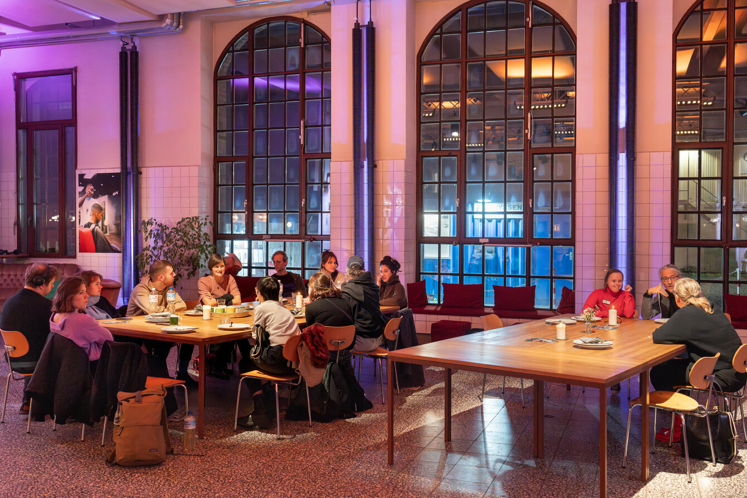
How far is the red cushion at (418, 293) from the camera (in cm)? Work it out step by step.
Opposite edges: (415, 282), (418, 307)
Actual size ≈ 33.1 cm
Size in the image = √((418 - 415)² + (307 - 282)²) = 25 px
Focal length ≈ 650 px
Distance = focal length × actual size / size in the image = 650 × 33.1 / 25 = 860.6 cm
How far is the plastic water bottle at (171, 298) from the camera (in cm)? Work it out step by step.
Opposite edges: (171, 285), (171, 313)
Actual size ≈ 24.2 cm
Size in the image = 313 - 285 = 28 px
Distance = focal length × actual size / size in the image = 650 × 24.2 / 28 = 561.8 cm
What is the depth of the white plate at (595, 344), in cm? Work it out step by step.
Opposite edges: (573, 343), (613, 343)
Actual size ≈ 26.3 cm
Size in the image = 613 - 573 = 40 px
Distance = focal length × actual size / size in the image = 650 × 26.3 / 40 = 427.4 cm
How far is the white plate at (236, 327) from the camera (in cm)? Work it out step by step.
Opposite edges: (217, 326), (251, 326)
Actual size ≈ 25.8 cm
Size in the image = 251 - 217 = 34 px
Distance = focal length × actual size / size in the image = 650 × 25.8 / 34 = 493.2 cm
